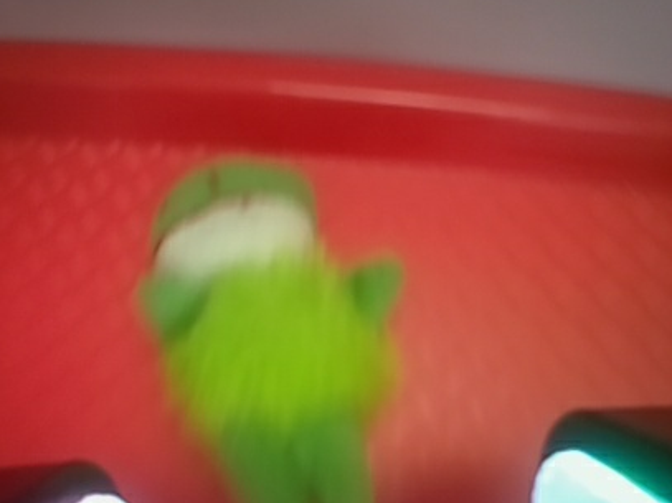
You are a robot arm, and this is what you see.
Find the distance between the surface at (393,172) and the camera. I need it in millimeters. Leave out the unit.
140
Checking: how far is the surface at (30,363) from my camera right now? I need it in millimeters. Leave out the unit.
121
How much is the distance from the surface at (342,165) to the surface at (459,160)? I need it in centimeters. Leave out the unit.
3.0
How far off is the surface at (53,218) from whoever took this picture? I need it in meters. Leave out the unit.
0.134
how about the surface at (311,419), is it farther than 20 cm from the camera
nope
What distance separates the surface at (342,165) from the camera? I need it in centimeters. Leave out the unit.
14.0
